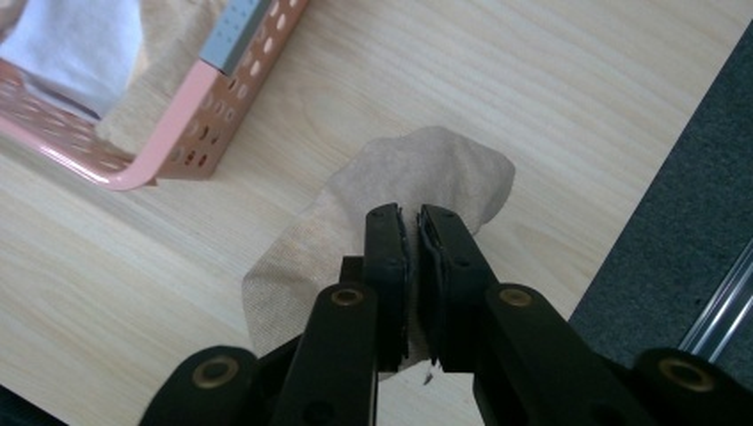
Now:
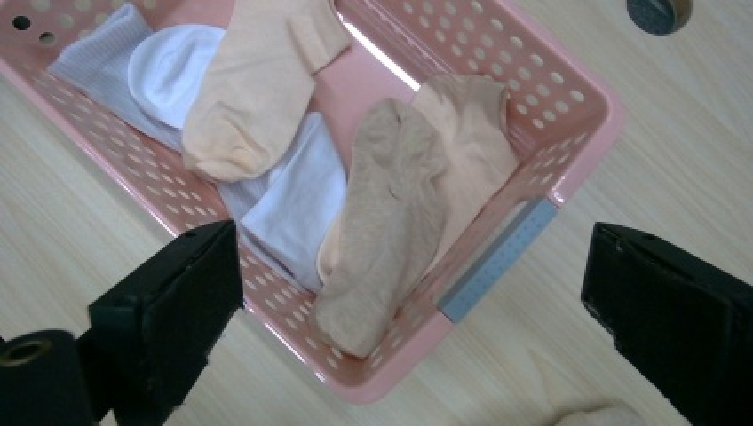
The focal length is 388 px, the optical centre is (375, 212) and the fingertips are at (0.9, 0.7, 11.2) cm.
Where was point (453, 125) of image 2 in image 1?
out of view
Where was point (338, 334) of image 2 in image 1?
[120, 138]
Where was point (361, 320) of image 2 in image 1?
[141, 116]
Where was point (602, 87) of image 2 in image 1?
out of view
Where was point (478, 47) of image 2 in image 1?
out of view
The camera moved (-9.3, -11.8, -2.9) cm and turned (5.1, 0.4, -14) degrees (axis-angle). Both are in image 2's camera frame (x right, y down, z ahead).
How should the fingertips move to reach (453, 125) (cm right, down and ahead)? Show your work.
In image 1: out of view, so can't triangulate
Depth ~ 27.7 cm
Right of the camera = (x - centre x) * depth / focal length = (453 - 375) * 27.7 / 388 = 5.6 cm
Down from the camera = (y - centre y) * depth / focal length = (125 - 212) * 27.7 / 388 = -6.2 cm
Offset = (right, down, depth) - fingertips = (5.6, -6.2, 27.7) - (0.9, 0.7, 11.2) = (4.7, -6.9, 16.5) cm
Is that point where the fingertips would close? no
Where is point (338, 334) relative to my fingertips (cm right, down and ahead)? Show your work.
In image 1: (120, 138)
Lens distortion: small
Without the rotation = (120, 138) rotated by (-5.1, -0.4, 14) degrees = (142, 114)
Shift in y = 114 - 334 = -220 px
Pixels from centre = 114 - 212 = -98 px
Depth = (focal length * move down - pixels from centre * move ahead) / shift = (388 * (-11.8) - (-98) * (-2.9)) / (-220) = (-4578.4 - 284.2) / (-220) = -4862.6 / (-220) = 22.1 cm
Right of the camera = (x - centre x) * depth / focal length = (338 - 375) * 22.1 / 388 = -2.1 cm
Down from the camera = (y - centre y) * depth / focal length = (334 - 212) * 22.1 / 388 = 6.9 cm
Offset = (right, down, depth) - fingertips = (-2.1, 6.9, 22.1) - (0.9, 0.7, 11.2) = (-3.0, 6.2, 10.9) cm
Is that point where the fingertips would close? no
